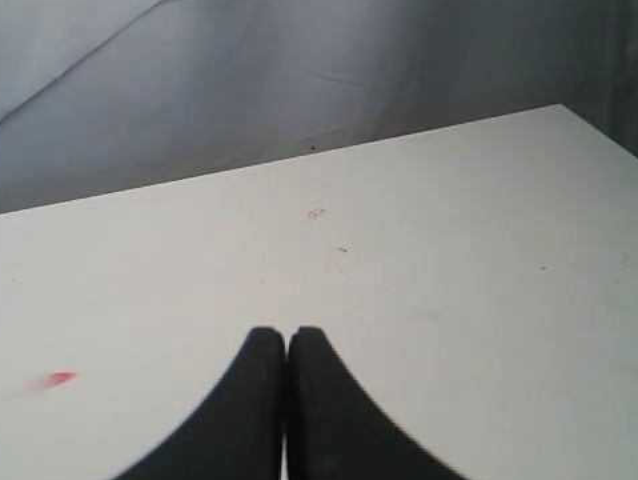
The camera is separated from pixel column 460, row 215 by 21.6 in.
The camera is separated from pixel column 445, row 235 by 20.7 in.
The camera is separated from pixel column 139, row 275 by 21.4 in.
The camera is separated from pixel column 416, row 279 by 19.0 in.
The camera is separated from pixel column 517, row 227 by 20.5 in.
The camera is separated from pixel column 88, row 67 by 34.2 in.
